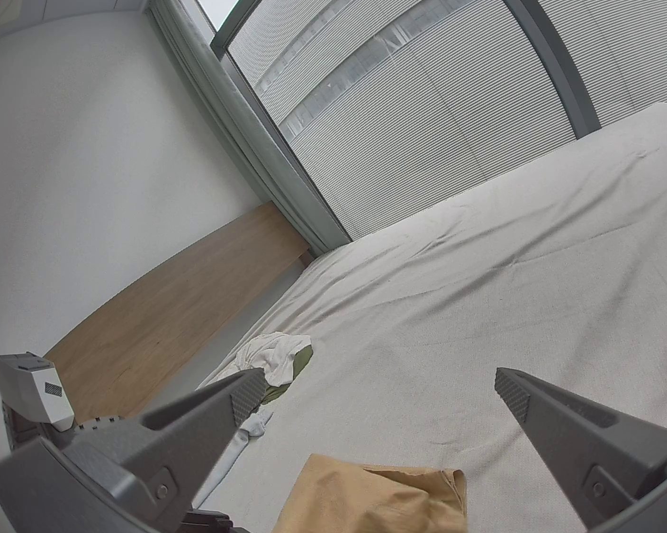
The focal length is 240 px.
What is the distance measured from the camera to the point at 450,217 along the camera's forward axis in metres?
0.775

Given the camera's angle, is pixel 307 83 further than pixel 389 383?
Yes

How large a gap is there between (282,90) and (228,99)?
1.036 ft

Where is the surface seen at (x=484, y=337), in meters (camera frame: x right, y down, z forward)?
(0.209, 0.105, 0.300)

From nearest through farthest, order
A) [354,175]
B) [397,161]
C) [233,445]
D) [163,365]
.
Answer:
[233,445], [163,365], [397,161], [354,175]

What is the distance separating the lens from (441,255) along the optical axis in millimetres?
581

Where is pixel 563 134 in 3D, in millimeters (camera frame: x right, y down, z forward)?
(972, -571, 678)

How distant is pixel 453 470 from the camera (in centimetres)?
18.0

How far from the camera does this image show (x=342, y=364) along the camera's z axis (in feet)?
1.585

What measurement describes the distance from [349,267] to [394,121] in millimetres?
742

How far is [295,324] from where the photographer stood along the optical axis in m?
0.829

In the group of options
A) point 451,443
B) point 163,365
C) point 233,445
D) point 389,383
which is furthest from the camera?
point 163,365

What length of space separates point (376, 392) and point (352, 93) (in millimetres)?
1286

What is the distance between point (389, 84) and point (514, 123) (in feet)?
2.006

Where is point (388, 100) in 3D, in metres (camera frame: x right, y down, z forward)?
(0.241, -0.800, 1.008)

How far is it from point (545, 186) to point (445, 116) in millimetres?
645

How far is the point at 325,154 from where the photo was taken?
1333mm

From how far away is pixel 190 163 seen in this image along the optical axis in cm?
127.0

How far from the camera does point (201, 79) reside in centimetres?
119.5

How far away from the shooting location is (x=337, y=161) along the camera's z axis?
4.332ft

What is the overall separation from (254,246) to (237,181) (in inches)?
18.76

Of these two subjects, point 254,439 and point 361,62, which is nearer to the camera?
point 254,439

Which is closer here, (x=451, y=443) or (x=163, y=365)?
(x=451, y=443)
